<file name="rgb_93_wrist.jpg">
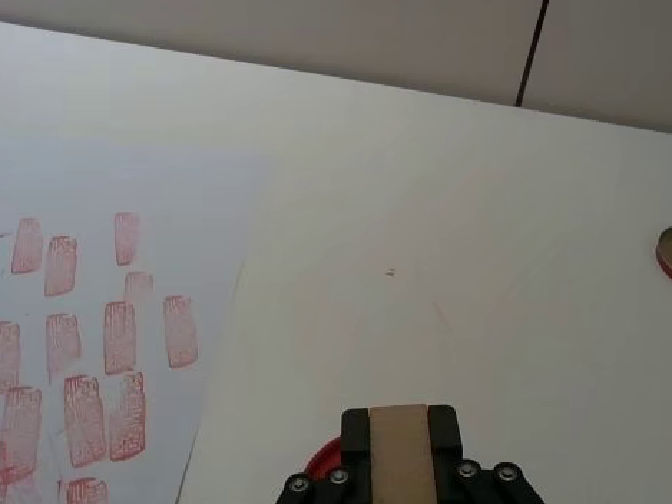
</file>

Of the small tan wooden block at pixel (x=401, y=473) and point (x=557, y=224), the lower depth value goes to the small tan wooden block at pixel (x=401, y=473).
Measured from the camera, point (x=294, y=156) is 0.379 m away.
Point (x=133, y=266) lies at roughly 0.294 m from the camera.
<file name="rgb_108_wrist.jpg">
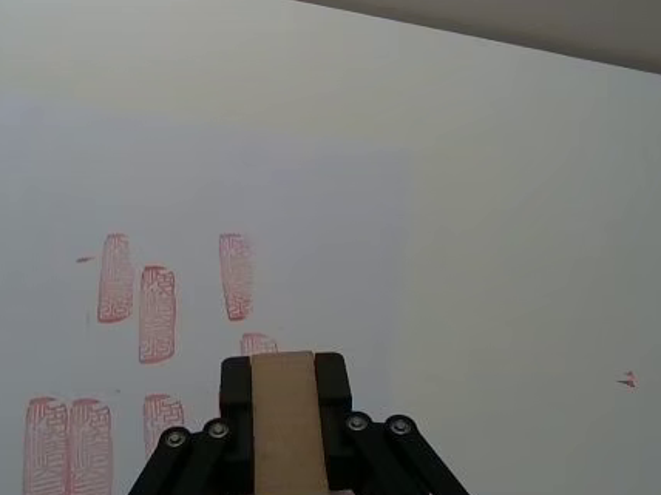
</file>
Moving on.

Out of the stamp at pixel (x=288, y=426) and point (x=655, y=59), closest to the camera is the stamp at pixel (x=288, y=426).
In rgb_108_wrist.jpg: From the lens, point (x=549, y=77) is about 0.327 m away.
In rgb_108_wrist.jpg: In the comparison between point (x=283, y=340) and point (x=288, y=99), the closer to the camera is point (x=283, y=340).
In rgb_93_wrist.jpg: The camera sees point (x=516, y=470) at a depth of 0.137 m.
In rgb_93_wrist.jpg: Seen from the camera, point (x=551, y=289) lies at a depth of 0.300 m.
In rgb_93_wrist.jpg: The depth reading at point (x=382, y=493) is 0.141 m.
